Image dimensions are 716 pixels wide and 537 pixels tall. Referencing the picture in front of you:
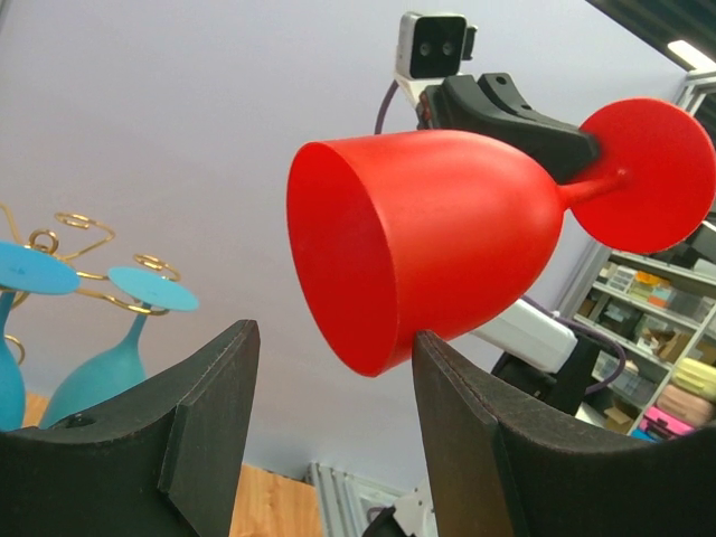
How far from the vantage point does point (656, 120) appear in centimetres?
22.3

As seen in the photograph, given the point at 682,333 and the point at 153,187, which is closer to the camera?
the point at 153,187

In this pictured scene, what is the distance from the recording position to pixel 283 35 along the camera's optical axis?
714mm

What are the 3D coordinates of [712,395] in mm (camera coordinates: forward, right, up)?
(3377, 2421, -870)

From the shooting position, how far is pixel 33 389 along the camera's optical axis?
0.765 m

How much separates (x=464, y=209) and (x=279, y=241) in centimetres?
66.0

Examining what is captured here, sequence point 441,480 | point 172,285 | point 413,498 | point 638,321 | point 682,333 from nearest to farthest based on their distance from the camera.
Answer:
point 441,480, point 172,285, point 413,498, point 682,333, point 638,321

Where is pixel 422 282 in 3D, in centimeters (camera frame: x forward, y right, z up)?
(14.5, 1.9, -0.4)

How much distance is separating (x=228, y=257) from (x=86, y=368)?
0.417 meters

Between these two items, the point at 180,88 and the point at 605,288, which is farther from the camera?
the point at 605,288

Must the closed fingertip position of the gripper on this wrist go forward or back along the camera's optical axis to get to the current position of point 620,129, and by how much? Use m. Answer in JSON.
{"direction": "forward", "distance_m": 0.088}

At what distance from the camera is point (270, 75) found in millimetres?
725

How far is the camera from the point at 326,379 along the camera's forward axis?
870mm

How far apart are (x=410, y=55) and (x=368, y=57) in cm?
44.1

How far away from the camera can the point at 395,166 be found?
0.152 meters

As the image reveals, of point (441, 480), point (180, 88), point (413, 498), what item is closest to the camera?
point (441, 480)

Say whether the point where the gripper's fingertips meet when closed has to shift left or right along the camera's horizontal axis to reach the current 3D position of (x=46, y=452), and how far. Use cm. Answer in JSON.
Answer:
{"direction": "left", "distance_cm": 2.1}

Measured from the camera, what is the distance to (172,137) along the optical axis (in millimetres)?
719

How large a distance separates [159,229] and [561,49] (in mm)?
703

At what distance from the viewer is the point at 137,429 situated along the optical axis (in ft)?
0.218

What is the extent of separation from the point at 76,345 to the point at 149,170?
313 mm

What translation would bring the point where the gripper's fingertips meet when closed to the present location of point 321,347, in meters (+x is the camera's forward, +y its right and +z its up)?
(0.704, -0.057, -0.119)

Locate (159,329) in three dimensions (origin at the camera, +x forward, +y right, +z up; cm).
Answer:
(78.6, -33.1, -10.1)

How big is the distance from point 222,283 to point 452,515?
73.5 centimetres

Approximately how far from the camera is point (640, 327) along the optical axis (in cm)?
419.1

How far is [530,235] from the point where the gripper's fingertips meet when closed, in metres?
0.077

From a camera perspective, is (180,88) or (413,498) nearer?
(413,498)
